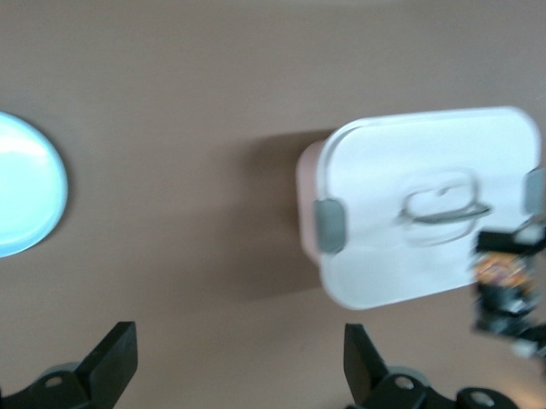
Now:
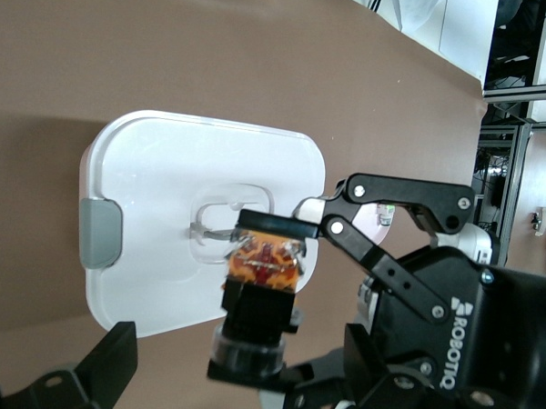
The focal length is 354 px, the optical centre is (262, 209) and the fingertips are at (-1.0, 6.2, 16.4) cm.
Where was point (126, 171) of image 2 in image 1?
[347, 174]
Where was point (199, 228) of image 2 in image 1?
[408, 215]
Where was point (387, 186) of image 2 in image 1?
out of view
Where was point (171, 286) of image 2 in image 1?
[389, 266]
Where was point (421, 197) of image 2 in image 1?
out of view
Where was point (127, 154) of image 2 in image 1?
[347, 159]
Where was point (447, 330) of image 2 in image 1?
out of view
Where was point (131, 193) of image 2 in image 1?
[352, 191]
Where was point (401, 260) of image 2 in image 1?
out of view
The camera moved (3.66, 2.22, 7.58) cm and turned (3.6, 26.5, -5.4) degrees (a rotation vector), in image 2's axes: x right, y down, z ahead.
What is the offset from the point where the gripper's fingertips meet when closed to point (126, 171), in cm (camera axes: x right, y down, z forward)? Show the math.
Same point in image 1: (347, 174)
Lens distortion: small
Corrected for the turn = (347, 174) rotated by (-3.6, -26.5, 5.4) degrees = (182, 197)
Shift in x = 182 − 126 = 56 px
Pixels from centre = 182 − 262 = -80 px
Depth = (focal length × move right − pixels from centre × move ahead) / shift = (354 × 3.66 − (-80) × 7.58) / 56 = (1295.64 − (-606.4)) / 56 = 1902.04 / 56 = 34.0 cm
Right of the camera = (x − centre x) × depth / focal length = (126 − 262) × 34.0 / 354 = -13.1 cm
Down from the camera = (y − centre y) × depth / focal length = (171 − 209) × 34.0 / 354 = -3.6 cm
From the fingertips = (right, down, depth) − fingertips = (-13.1, -3.6, 34.0) − (-1.0, 6.2, 16.4) = (-12.1, -9.8, 17.6) cm
Between the fingers? no
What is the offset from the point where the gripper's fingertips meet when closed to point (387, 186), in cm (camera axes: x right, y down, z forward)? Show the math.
Same point in image 1: out of view, so can't triangulate
Depth ≈ 18.2 cm
Right of the camera = (x − centre x) × depth / focal length = (387 − 262) × 18.2 / 354 = 6.4 cm
Down from the camera = (y − centre y) × depth / focal length = (186 − 209) × 18.2 / 354 = -1.2 cm
From the fingertips = (right, down, depth) − fingertips = (6.4, -1.2, 18.2) − (-1.0, 6.2, 16.4) = (7.4, -7.4, 1.8) cm
Between the fingers? no
